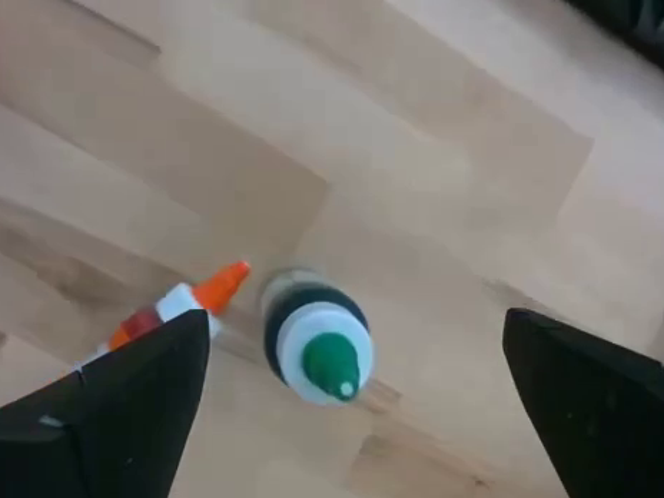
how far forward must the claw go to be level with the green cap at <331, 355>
1.1 cm

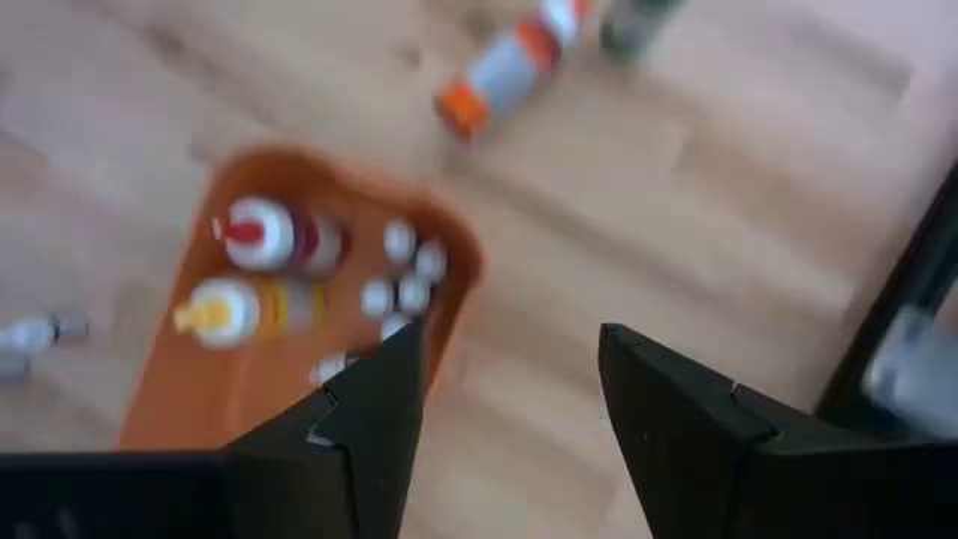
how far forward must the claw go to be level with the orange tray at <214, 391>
15.8 cm

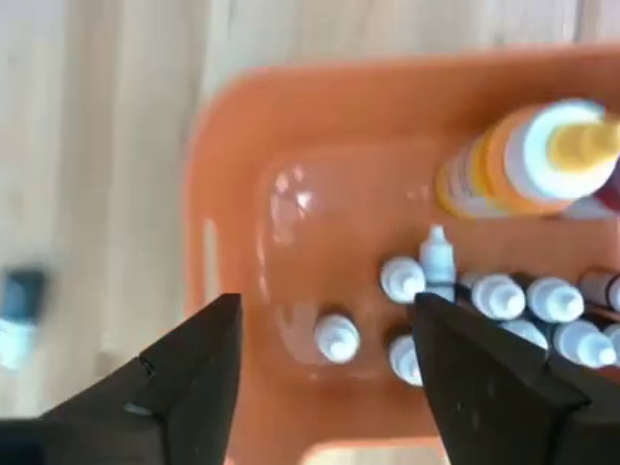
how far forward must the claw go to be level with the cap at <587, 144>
3.3 cm

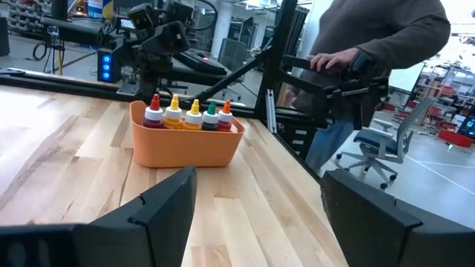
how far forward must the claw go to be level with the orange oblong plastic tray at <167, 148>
28.6 cm

